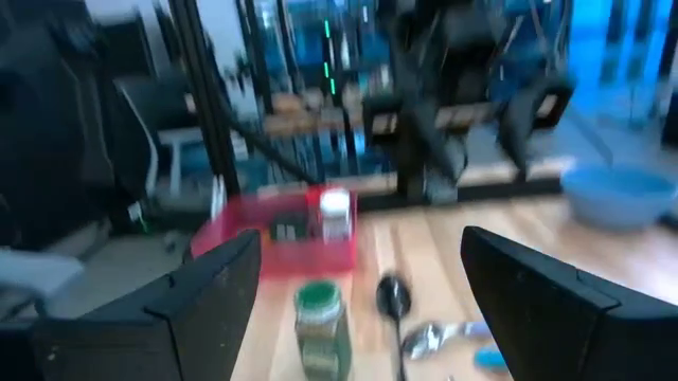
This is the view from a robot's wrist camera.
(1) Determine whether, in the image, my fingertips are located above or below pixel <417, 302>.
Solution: In the image, the fingertips are above pixel <417, 302>.
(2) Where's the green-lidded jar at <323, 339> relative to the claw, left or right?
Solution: Left, judging by the image.
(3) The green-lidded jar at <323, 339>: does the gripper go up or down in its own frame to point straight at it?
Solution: The gripper should go down.
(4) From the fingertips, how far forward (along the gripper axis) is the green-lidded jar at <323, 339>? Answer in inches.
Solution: I'd say 6.1 in.
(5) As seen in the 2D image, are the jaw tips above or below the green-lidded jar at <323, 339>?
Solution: The jaw tips appear above the green-lidded jar at <323, 339> in the 2D image.
